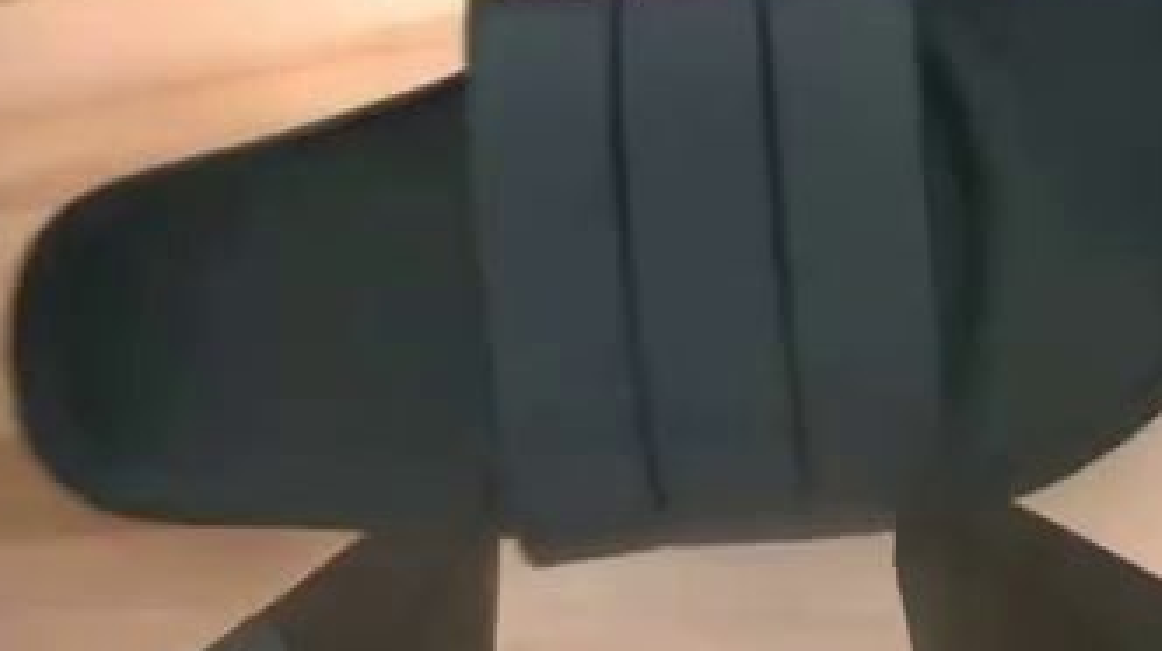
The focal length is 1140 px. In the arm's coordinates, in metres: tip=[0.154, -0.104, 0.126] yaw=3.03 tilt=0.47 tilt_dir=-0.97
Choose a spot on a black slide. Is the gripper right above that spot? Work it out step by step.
Black slide: pixel (806, 236)
Spot straight below the gripper: (844, 412)
Error right in the image ≈ -0.006 m
Error up in the image ≈ 0.030 m
Image right, in the arm's axes = (cos(yaw), sin(yaw)) = (cos(3.03), sin(3.03)) = (-0.994, 0.111)
Image up, in the arm's axes = (-sin(yaw), cos(yaw)) = (-0.111, -0.994)
Move = error right · image right + error up · image up = -0.006 · (-0.994, 0.111) + 0.030 · (-0.111, -0.994) = (0.003, -0.030) m
Goal = tip + move = (0.154, -0.104) + (0.003, -0.030) = (0.157, -0.134) m
Distance to move = √(0.003² + (-0.030)²) = 0.030 m
Lined up (within 0.02 m)? 0.030 ≥ 0.02, so no
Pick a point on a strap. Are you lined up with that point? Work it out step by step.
Strap: pixel (540, 26)
Spot straight below the gripper: (844, 412)
Error right in the image ≈ -0.051 m
Error up in the image ≈ 0.067 m
Image right, in the arm's axes = (cos(yaw), sin(yaw)) = (cos(3.03), sin(3.03)) = (-0.994, 0.111)
Image up, in the arm's axes = (-sin(yaw), cos(yaw)) = (-0.111, -0.994)
Move = error right · image right + error up · image up = -0.051 · (-0.994, 0.111) + 0.067 · (-0.111, -0.994) = (0.043, -0.072) m
Goal = tip + move = (0.154, -0.104) + (0.043, -0.072) = (0.197, -0.176) m
Distance to move = √(0.043² + (-0.072)²) = 0.084 m
Lined up (within 0.02 m)? 0.084 ≥ 0.02, so no
